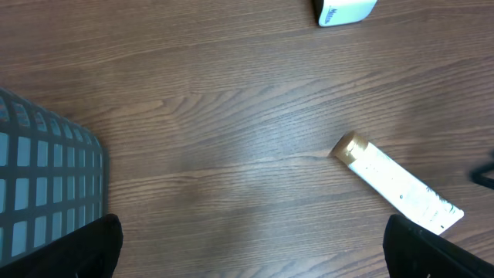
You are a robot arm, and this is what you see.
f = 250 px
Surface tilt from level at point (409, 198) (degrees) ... 16
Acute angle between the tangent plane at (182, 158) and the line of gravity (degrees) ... 90
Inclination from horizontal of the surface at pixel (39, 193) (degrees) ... 82
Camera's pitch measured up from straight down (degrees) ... 8
